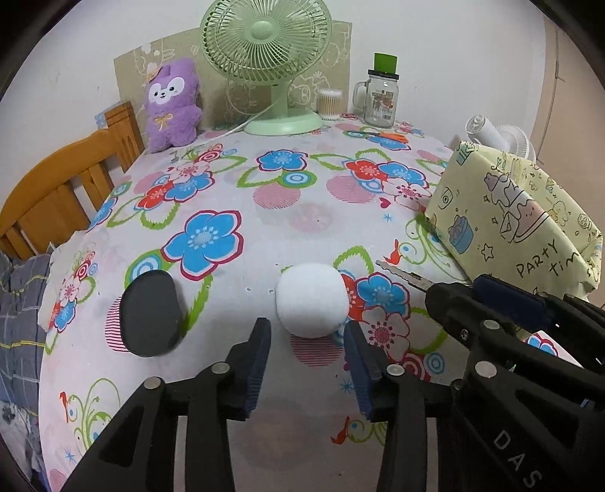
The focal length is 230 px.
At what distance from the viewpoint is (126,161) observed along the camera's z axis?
16.36 inches

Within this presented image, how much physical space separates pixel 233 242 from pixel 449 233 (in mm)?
198

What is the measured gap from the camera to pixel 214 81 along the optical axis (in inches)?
15.36

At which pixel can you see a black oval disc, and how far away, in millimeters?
[151, 312], 137 millimeters

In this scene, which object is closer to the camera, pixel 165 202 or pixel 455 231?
pixel 455 231

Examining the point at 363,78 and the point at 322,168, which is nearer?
the point at 322,168

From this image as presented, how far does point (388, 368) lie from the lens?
3.15 inches

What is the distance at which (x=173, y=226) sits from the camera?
0.220m

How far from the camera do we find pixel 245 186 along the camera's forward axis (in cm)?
26.6

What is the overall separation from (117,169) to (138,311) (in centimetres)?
58.3

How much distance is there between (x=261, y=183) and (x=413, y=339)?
234 millimetres

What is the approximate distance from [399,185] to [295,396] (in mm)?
266

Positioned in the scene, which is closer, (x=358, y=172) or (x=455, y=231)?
(x=455, y=231)

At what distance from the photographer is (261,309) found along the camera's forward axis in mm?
159

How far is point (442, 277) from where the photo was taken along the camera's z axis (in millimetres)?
174

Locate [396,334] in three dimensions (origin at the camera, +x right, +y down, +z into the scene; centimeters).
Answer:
(6.2, 4.8, 14.5)

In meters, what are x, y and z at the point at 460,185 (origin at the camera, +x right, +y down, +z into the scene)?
(0.129, -0.066, 0.154)

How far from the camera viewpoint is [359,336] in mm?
106
